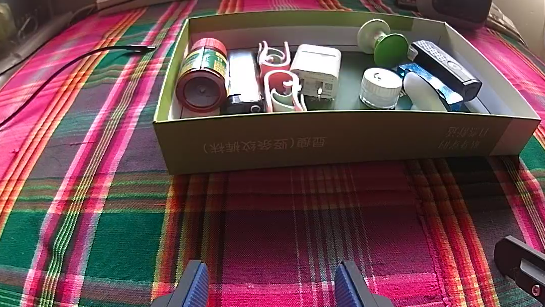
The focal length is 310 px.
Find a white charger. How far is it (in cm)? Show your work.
Pixel: (316, 65)
Edges: (290, 68), (339, 74)
Apparent span = √((339 - 290)² + (74 - 68)²) = 49 px
Actual span ≈ 3.1 cm
Distance from the camera = focal length · actual span / apparent span = 310 · 3.1 / 49 = 19.6 cm
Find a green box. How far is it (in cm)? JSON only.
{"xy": [224, 143], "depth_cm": 14.5}
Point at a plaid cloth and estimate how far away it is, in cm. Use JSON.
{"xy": [53, 227], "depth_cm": 14.0}
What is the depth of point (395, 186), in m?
0.16
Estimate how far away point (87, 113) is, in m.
0.20
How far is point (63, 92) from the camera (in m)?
0.23
